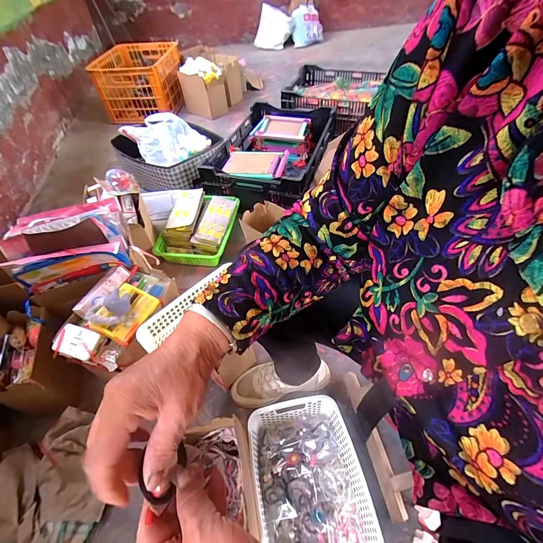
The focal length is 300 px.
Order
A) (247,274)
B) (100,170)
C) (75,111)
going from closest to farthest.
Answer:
(247,274) → (100,170) → (75,111)

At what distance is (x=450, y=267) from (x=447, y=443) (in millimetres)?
140

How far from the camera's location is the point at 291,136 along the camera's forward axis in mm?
1387

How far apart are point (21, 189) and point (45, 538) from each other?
1375 mm

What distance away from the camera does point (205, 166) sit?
112.9 centimetres

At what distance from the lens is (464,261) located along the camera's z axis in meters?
0.199

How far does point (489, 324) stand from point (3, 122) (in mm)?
1939

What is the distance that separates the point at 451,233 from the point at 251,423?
22.36 inches

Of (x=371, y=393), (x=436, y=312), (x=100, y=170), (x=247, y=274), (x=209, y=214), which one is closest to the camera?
(x=436, y=312)

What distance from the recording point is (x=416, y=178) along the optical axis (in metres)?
0.211

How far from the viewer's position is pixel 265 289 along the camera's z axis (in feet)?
0.980

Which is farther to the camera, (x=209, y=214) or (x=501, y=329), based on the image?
(x=209, y=214)

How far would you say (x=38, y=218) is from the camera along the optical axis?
725 mm

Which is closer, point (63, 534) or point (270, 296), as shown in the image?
point (270, 296)

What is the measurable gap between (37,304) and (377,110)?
2.793 ft

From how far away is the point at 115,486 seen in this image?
0.653 feet

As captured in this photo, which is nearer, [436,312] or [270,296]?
[436,312]

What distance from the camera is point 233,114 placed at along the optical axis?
193.1 cm

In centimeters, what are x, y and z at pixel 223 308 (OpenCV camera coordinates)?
(-4.3, 3.4, 27.1)

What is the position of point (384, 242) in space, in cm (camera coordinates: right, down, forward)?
(10.1, -2.6, 26.4)

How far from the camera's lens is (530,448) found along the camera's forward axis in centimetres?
17.7

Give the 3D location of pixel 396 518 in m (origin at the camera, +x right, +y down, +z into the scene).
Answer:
(0.241, 0.475, 0.572)

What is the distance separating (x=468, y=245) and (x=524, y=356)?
73 millimetres
